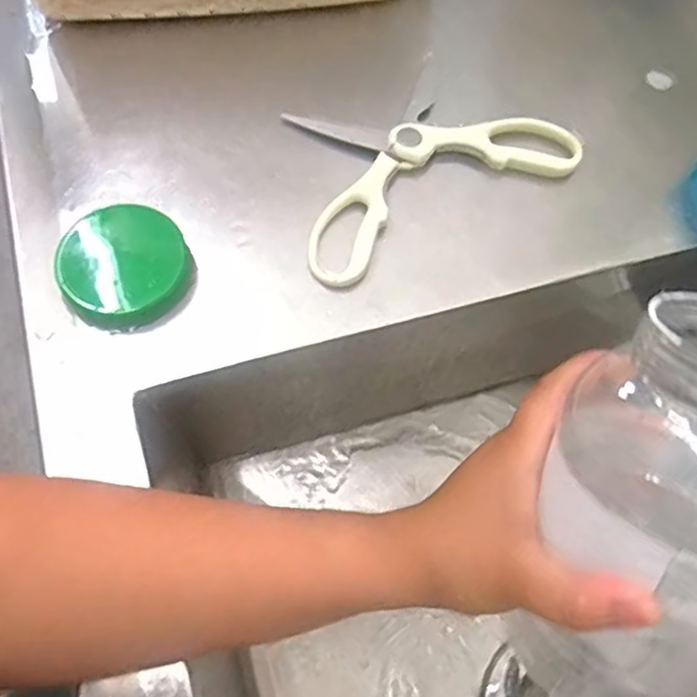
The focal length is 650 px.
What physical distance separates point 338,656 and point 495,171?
0.368m

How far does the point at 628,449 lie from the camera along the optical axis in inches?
12.03

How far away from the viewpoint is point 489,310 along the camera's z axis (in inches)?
15.82

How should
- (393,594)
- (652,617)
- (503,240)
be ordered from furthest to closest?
(503,240) > (393,594) > (652,617)

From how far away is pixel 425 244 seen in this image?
0.397m

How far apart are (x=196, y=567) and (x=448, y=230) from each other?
247 mm

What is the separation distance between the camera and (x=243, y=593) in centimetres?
26.3

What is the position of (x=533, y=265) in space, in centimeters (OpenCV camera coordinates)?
(11.1, -4.9, 38.9)

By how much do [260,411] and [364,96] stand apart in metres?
0.225

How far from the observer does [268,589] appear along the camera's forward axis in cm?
26.5

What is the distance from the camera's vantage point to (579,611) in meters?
0.231

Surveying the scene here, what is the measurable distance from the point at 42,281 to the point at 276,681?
330 mm

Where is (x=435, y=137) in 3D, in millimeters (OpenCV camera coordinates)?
(55, -133, 410)

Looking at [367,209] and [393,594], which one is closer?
[393,594]

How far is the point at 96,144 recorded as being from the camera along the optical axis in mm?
411

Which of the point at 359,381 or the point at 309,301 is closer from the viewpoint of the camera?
the point at 309,301

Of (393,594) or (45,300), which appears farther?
(45,300)

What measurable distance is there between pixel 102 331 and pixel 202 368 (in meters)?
0.060

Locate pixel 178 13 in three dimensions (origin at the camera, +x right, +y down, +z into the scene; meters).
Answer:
(-0.116, -0.229, 0.445)

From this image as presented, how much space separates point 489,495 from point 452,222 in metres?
0.191

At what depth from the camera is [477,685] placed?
490mm

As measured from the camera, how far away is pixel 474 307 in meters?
0.390

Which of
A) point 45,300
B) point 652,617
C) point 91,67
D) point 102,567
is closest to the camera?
point 652,617
